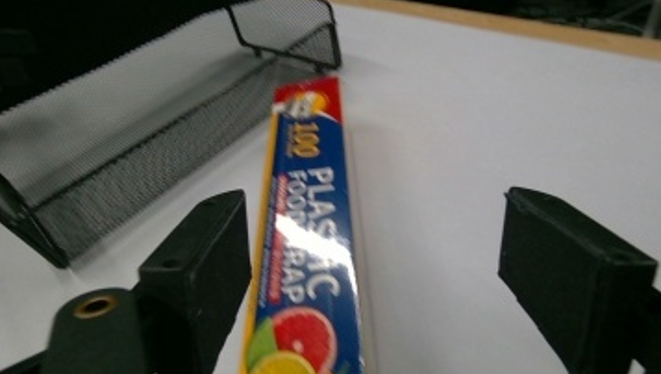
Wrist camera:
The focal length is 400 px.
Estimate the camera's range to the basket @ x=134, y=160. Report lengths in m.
0.293
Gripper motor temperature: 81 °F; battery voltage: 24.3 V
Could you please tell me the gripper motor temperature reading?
81 °F
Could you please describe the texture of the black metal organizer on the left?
It has a fine wire mesh texture.
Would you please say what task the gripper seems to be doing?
The open gripper seems to be approaching the box of plastic food wrap to pick it up.
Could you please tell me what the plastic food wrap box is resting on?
A white tabletop.
